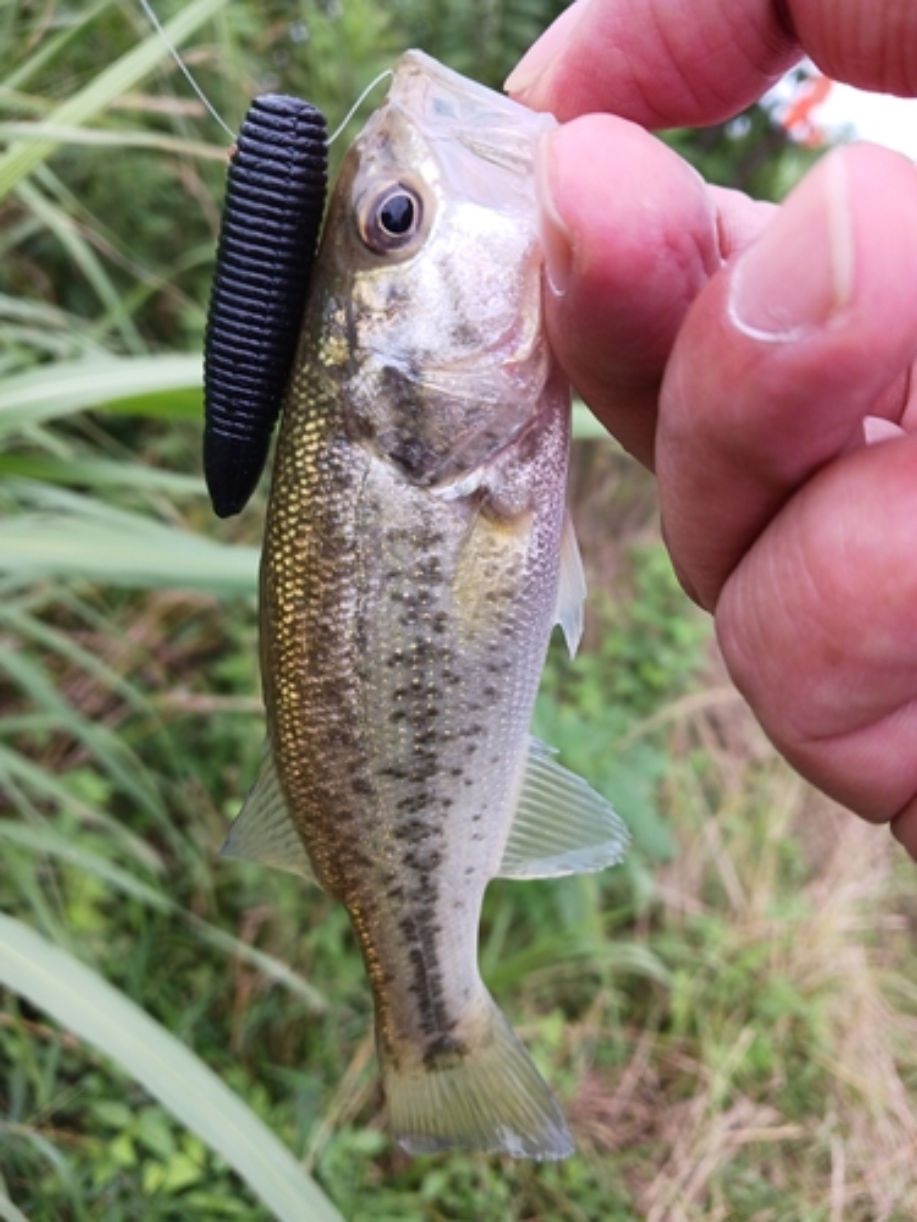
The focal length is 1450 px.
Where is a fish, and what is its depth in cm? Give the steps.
Location: (421, 600)
Opposite edges: (421, 52), (431, 1147)
Apparent size = √((431 - 421)² + (1147 - 52)²) = 1095 px
Actual size ≈ 11.9 cm
Distance from the camera = focal length · actual size / apparent size = 1450 · 11.9 / 1095 = 15.8 cm
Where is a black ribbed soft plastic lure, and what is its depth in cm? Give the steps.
Location: (257, 289)
Opposite edges: (223, 514), (292, 98)
Apparent size = √((292 - 223)² + (514 - 98)²) = 422 px
Actual size ≈ 4.2 cm
Distance from the camera = focal length · actual size / apparent size = 1450 · 4.2 / 422 = 14.4 cm
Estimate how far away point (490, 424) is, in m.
0.15
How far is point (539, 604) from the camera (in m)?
0.16
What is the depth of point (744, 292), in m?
0.12
